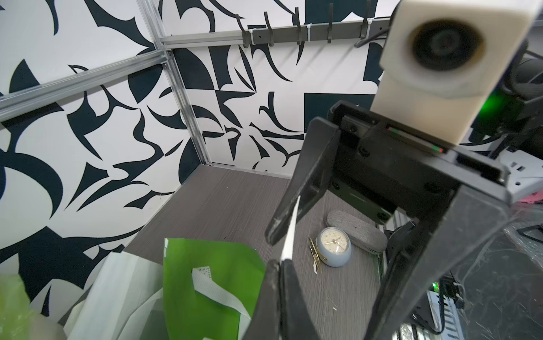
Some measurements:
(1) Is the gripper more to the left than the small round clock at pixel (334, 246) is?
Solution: Yes
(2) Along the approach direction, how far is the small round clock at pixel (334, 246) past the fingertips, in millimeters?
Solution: Estimated 272mm.
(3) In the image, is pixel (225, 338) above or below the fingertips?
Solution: In the image, pixel (225, 338) is below the fingertips.
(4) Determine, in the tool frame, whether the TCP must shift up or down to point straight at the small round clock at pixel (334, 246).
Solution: Move down.
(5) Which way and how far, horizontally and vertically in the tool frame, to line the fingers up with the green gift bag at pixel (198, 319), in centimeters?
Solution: You'd move 9.8cm to the left and 18.3cm down.
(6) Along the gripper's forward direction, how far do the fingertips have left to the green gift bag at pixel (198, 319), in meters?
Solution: About 0.068m.
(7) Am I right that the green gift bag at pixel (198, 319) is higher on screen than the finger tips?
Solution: No.
